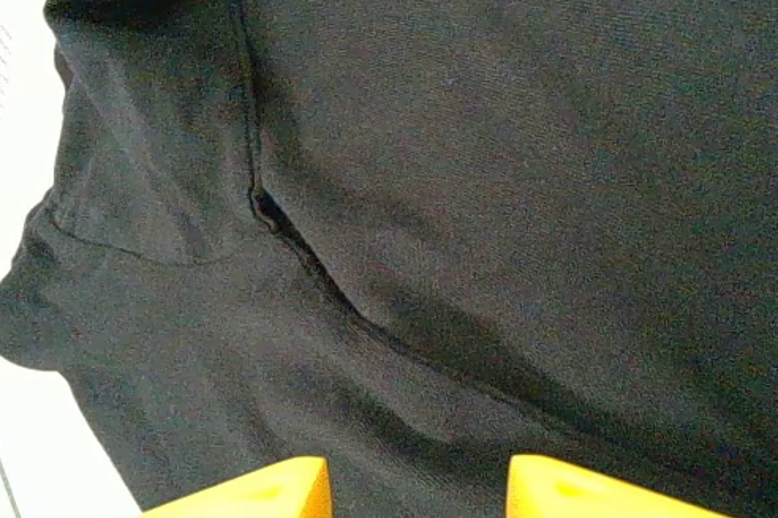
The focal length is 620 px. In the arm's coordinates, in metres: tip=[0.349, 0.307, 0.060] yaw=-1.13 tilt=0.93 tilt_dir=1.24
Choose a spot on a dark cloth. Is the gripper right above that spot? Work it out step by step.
Dark cloth: at (541, 111)
Going straight down, the gripper lands at: (558, 452)
Offset right in the picture ~ -0.002 m
Offset up in the picture ~ 0.071 m
Picture right, in the arm's axes = (cos(yaw), sin(yaw)) = (cos(-1.13), sin(-1.13)) = (0.427, -0.904)
Picture up, in the arm's axes = (-sin(yaw), cos(yaw)) = (0.904, 0.427)
Move = offset right * picture right + offset up * picture up = -0.002 * (0.427, -0.904) + 0.071 * (0.904, 0.427) = (0.063, 0.032) m
Goal = tip + move = (0.349, 0.307) + (0.063, 0.032) = (0.412, 0.339) m
Distance to move = sqrt(0.063**2 + 0.032**2) = 0.071 m
Lined up (within 0.02 m)? 0.071 >= 0.02, so no
